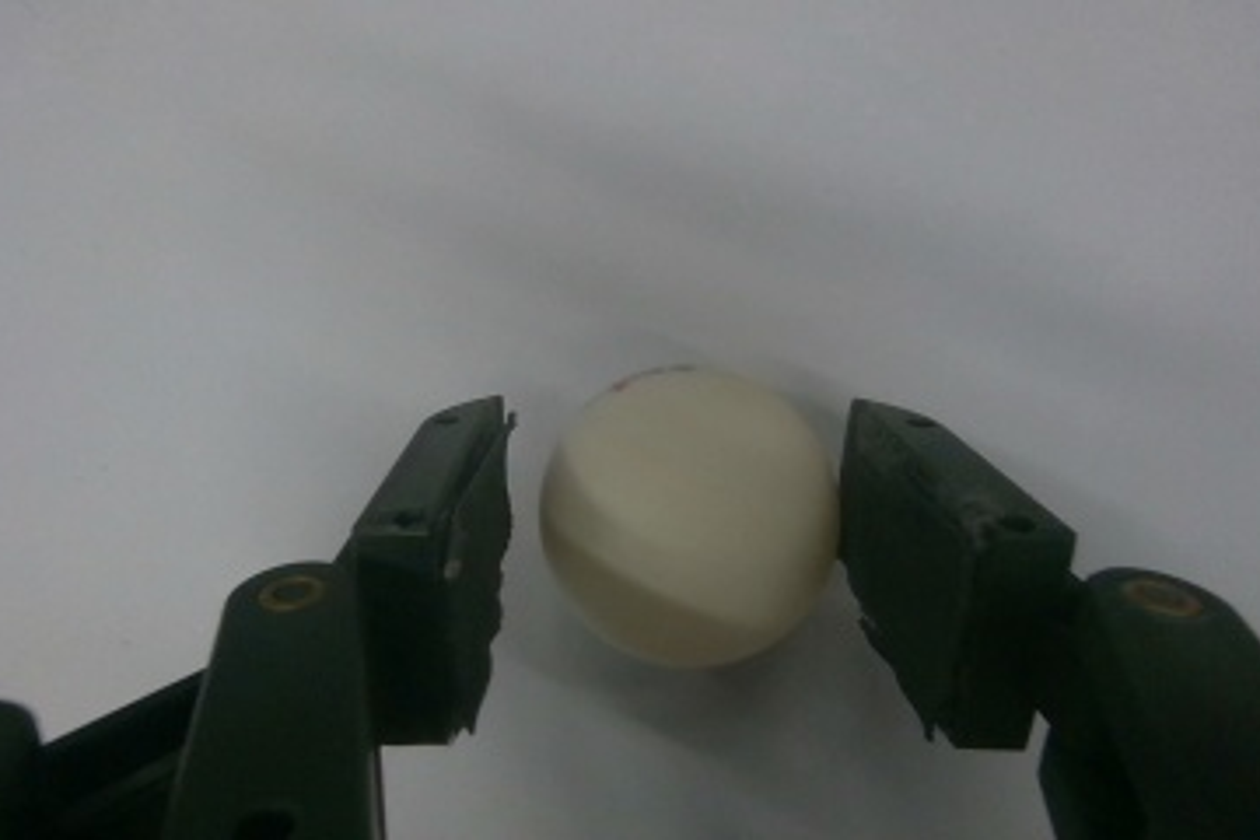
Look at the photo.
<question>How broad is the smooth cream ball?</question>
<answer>Best guess: 35 millimeters.</answer>
